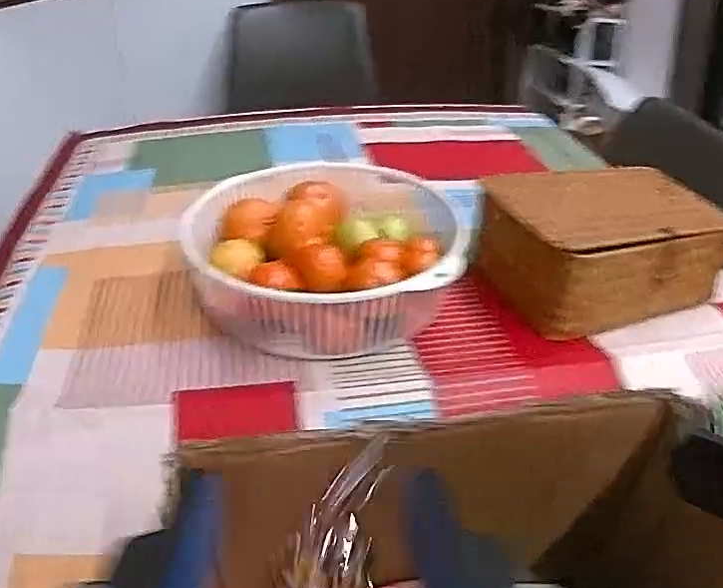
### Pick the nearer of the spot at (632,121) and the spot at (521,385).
spot at (521,385)

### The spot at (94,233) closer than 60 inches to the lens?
yes

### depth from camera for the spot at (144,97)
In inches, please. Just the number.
67.5

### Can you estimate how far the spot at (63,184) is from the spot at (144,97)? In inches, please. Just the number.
41.2

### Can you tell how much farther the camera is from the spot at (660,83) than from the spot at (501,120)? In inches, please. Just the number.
27.9

